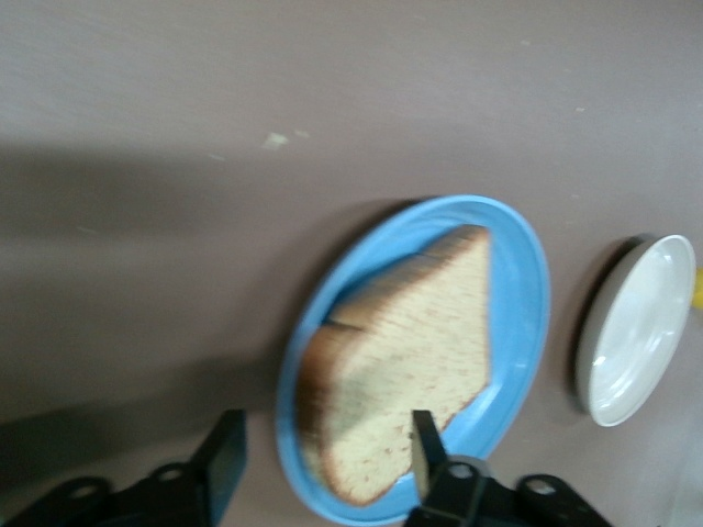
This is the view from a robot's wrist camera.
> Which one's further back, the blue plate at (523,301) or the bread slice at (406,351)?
blue plate
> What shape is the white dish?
Round, with a shallow bowl shape
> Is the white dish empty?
Yes, it's empty
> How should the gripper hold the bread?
Gently, so it isn't squashed
